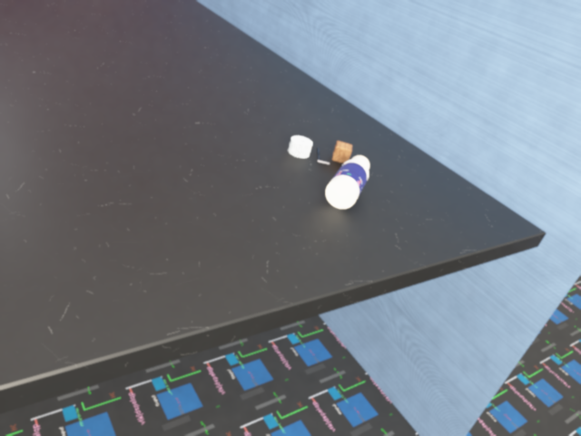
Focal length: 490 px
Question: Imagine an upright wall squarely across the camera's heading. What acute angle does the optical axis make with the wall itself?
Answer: approximately 59°

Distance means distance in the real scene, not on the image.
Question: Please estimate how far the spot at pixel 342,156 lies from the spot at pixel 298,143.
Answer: approximately 7.8 cm

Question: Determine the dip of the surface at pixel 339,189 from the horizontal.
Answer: approximately 90°

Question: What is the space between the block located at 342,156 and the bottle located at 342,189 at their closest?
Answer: approximately 3.3 cm

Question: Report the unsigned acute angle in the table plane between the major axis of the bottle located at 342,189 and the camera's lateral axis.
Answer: approximately 70°

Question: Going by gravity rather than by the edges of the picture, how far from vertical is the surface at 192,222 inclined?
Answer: approximately 90°

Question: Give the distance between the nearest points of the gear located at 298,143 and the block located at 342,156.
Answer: approximately 3.8 cm

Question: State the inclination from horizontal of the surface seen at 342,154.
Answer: approximately 90°

